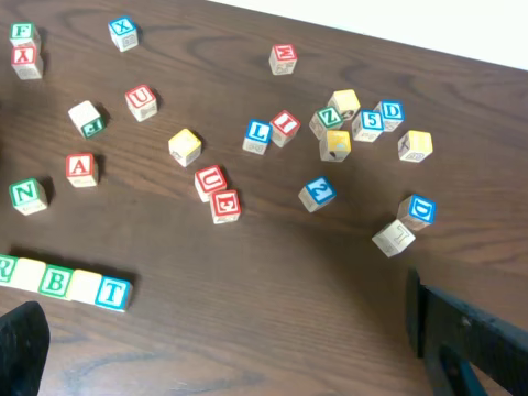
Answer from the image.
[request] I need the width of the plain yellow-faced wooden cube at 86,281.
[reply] about 3.0 centimetres
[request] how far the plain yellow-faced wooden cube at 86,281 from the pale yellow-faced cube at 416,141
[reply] about 44.6 centimetres
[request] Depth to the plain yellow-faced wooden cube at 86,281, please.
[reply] about 37.4 centimetres
